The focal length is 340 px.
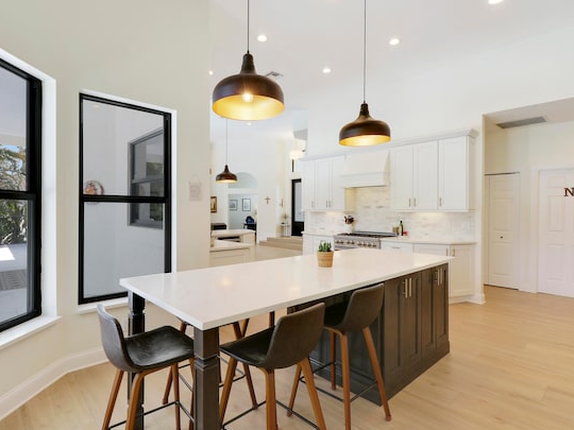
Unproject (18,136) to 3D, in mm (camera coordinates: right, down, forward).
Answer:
(-2014, -590, 2446)

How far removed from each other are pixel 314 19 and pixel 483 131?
290 cm

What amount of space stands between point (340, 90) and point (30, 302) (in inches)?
222

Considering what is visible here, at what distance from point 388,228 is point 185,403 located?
4580 millimetres

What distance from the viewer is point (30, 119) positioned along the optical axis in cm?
250

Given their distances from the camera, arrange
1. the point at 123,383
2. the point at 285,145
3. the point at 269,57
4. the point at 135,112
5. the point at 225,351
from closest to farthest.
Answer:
the point at 225,351, the point at 123,383, the point at 135,112, the point at 269,57, the point at 285,145

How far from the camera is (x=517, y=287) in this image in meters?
5.69

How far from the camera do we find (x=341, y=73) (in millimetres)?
5510

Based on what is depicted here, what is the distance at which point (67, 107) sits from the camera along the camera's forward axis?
2591 millimetres

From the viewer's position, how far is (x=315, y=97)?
6.58 metres

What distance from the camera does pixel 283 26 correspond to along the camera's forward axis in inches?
159

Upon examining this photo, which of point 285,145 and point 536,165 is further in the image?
point 285,145

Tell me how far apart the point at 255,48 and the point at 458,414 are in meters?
4.57

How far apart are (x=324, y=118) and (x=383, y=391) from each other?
17.7ft

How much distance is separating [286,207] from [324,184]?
4937 mm

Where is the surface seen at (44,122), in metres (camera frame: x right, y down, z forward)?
(-1.90, -0.72, 2.56)

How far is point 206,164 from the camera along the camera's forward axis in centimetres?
356

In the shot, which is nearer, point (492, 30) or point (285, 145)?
point (492, 30)

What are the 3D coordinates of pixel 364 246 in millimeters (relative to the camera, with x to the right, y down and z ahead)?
(1254, 519, 5555)

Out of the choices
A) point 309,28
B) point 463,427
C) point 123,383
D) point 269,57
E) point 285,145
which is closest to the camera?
point 463,427

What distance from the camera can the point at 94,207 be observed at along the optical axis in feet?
9.68

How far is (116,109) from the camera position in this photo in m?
3.10

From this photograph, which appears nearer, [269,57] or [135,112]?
[135,112]
